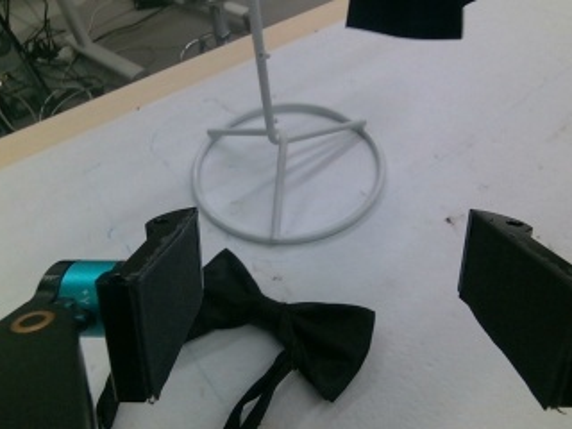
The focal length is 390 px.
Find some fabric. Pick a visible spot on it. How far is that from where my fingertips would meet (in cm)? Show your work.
Where the fingertips would meet: pixel (326, 240), depth ≈ 11.4 cm
Fabric: pixel (403, 18), depth ≈ 15.4 cm
Forward = object depth − fingertip depth = 15.4 − 11.4 = 4.0 cm
Right of the fingertips ≈ 3.4 cm
Down from the fingertips ≈ -8.5 cm
Straight-line distance = √(forward² + right² + down²) = √(4.0² + 3.4² + (-8.5)²) = 10.0 cm
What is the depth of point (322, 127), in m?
0.297
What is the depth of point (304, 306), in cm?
20.0
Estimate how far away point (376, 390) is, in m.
0.185
